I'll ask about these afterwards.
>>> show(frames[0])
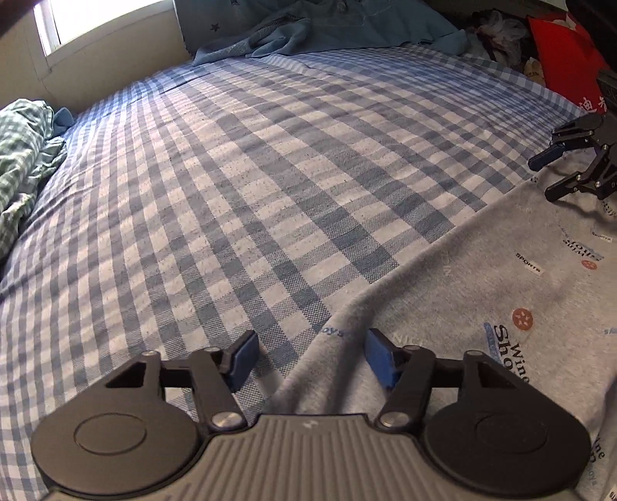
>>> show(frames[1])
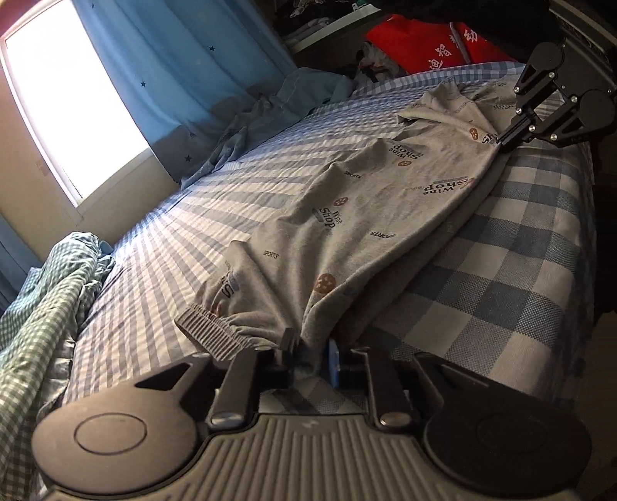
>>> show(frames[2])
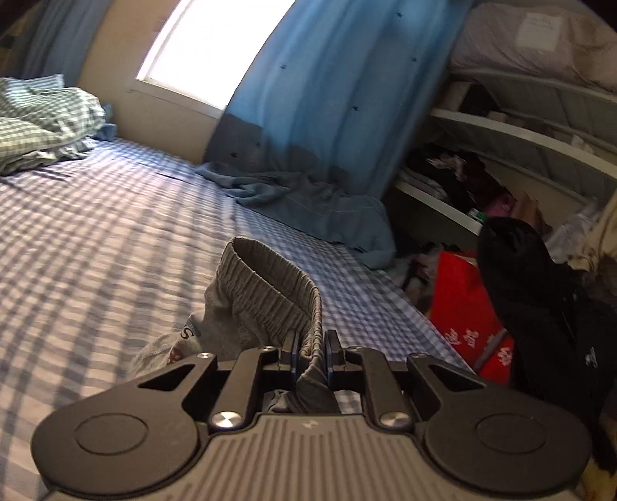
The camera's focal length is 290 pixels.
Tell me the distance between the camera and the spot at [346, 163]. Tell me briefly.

57.8 inches.

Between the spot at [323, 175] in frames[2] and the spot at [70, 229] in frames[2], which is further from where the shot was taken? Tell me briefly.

I think the spot at [323, 175] in frames[2].

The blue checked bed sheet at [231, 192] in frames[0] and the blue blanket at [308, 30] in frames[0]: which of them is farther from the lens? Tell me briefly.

The blue blanket is farther.

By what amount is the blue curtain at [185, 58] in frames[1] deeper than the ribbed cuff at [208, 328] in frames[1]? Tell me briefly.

36.8 inches.

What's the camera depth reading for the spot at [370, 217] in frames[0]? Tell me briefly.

Estimated at 8.7 inches.

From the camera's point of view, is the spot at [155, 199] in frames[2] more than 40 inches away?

nope

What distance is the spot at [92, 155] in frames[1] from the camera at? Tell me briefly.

41.0 inches or so.

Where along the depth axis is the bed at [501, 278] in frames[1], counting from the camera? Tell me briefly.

About 5.9 inches from the camera.

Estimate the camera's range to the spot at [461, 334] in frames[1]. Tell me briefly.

Estimated at 5.5 inches.

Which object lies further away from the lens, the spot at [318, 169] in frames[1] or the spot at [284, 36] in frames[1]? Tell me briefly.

The spot at [284, 36] in frames[1] is further away.

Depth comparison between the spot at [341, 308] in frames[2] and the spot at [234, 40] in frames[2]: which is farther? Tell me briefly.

That would be the spot at [234, 40] in frames[2].

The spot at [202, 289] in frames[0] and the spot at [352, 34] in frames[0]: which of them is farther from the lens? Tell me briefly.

The spot at [352, 34] in frames[0], I'd say.

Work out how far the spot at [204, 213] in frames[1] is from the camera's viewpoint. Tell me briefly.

Approximately 24.4 inches.

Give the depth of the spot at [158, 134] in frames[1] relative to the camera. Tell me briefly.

Roughly 45.9 inches.

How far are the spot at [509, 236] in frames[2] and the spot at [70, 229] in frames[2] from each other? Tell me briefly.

roughly 38.4 inches

